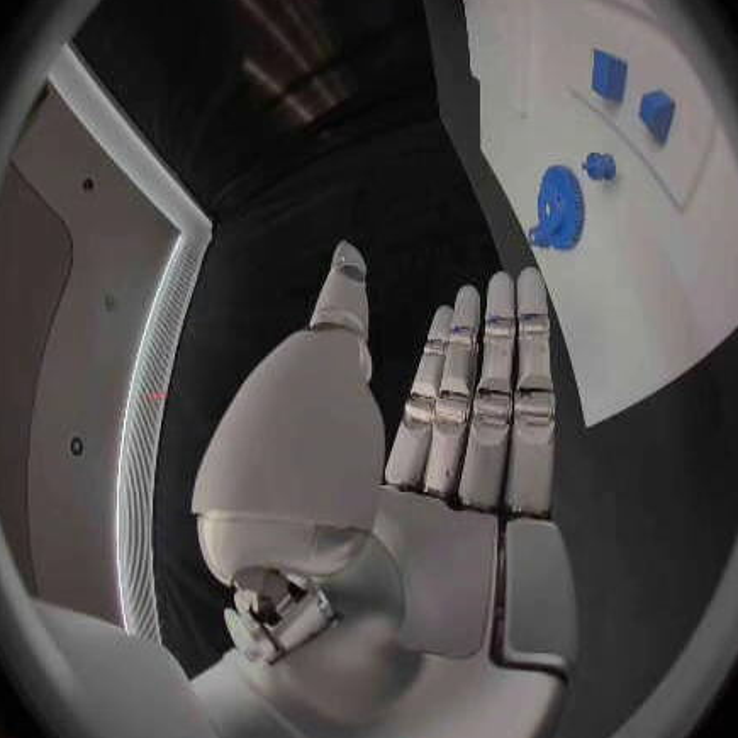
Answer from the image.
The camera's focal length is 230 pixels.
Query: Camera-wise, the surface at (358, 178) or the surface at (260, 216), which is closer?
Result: the surface at (358, 178)
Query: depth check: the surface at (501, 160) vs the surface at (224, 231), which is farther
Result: the surface at (224, 231)
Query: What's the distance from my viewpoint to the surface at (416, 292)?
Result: 28 in
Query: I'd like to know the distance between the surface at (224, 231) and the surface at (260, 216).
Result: 15 in
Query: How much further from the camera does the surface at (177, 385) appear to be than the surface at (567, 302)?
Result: 34 in
